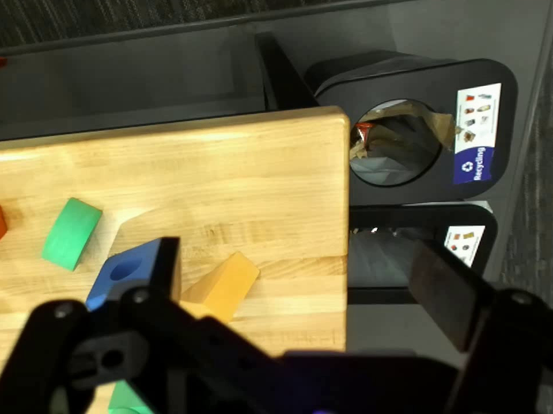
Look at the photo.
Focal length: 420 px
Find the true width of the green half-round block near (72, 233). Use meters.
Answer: I'd estimate 0.038 meters.
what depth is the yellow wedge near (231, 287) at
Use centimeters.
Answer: 45.6 centimeters from the camera.
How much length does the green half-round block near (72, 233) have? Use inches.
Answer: 2.8 inches end to end.
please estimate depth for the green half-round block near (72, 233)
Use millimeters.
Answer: 430 millimeters, roughly.
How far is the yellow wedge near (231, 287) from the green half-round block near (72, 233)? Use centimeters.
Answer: Straight line: 17.5 centimeters.
